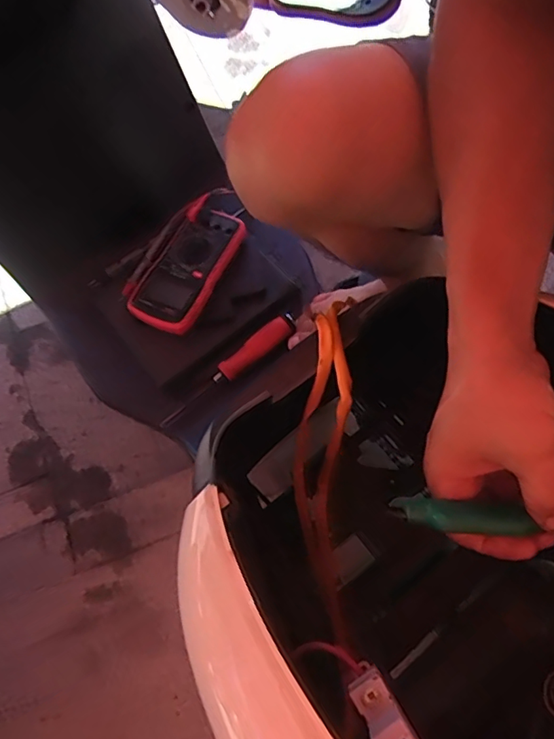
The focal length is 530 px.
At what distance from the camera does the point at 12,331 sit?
104.2cm

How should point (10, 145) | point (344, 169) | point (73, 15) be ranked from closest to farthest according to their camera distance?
point (344, 169) < point (73, 15) < point (10, 145)

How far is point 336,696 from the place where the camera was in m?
0.41

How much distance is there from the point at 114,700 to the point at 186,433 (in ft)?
1.52

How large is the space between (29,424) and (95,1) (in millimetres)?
688

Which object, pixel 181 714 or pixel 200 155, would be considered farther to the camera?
pixel 200 155

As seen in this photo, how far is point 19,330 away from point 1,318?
4.0 cm

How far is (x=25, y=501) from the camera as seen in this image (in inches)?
36.64

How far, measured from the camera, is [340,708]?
1.339 feet

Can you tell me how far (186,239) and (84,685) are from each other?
27.27 inches

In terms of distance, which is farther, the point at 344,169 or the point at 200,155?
the point at 200,155

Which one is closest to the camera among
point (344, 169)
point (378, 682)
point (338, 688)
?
point (378, 682)

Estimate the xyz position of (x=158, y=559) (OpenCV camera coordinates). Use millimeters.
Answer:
(-194, 311, 879)

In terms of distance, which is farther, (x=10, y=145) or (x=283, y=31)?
(x=283, y=31)

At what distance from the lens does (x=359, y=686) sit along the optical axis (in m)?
0.27

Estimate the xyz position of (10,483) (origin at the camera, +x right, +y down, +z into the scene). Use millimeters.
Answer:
(-467, 200, 940)

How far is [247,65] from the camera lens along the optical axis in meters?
1.24

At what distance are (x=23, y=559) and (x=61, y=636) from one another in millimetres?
139

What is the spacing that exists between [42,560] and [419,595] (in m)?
0.61

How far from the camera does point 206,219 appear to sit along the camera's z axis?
2.327 feet

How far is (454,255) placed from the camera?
0.987 feet

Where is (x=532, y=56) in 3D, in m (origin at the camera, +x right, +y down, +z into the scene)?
(0.132, -0.162, 0.269)

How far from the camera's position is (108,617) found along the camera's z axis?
855mm
